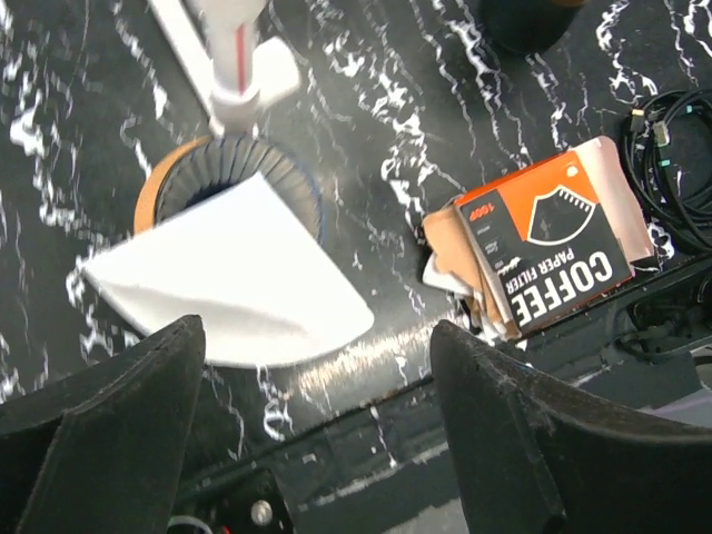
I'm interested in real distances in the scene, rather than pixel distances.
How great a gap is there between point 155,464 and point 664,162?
0.567m

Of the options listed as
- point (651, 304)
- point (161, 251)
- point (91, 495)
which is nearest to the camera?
point (91, 495)

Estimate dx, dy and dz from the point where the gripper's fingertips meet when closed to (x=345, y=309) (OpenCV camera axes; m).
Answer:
(0.007, 0.004, 0.116)

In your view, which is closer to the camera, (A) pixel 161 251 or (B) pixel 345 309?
(A) pixel 161 251

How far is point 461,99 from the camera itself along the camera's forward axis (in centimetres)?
50.9

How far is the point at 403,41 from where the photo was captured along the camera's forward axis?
500mm

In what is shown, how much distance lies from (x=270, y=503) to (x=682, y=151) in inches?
22.71

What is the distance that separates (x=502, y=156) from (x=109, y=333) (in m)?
0.428

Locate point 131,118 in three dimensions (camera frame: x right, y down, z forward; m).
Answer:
(-0.213, -0.141, 0.444)

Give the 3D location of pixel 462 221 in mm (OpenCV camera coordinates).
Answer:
(96, -41, 449)

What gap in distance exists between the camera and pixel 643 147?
0.538 metres

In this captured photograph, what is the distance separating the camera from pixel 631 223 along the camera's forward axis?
0.479 metres

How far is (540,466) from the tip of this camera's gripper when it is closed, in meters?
0.083

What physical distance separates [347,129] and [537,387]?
42.4 centimetres

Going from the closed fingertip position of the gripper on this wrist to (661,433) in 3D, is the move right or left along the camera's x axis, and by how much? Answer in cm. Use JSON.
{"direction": "right", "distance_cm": 5.4}

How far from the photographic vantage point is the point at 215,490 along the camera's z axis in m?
0.443

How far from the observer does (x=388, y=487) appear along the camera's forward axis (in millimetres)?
473

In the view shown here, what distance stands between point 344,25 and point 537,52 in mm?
210

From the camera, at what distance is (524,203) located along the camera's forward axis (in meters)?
0.455

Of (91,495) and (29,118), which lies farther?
(29,118)

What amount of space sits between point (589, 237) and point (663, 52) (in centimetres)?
26.0

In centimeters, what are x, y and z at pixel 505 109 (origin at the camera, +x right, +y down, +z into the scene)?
(15.6, -16.5, 51.8)

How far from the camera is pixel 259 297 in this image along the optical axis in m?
0.239

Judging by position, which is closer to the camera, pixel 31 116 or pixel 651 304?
pixel 31 116

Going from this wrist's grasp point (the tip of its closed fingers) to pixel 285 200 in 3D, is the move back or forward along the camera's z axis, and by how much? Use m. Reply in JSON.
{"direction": "forward", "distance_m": 0.169}

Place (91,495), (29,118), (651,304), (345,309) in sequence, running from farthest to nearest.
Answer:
(651,304) > (29,118) > (345,309) > (91,495)

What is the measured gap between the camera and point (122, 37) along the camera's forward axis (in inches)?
17.54
